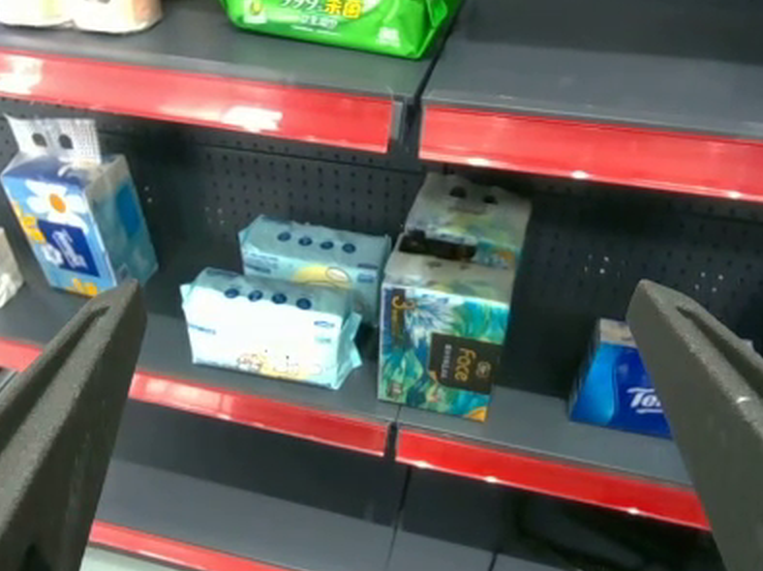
If the light blue tissue box seen at 76,200 were pushed directly away from the centre of the photo, which way would it move in the image, left or right?
A: right
B: left
B
Which side edge of the frame is the light blue tissue box seen at 76,200 farthest from: right or left?
A: right
B: left
A
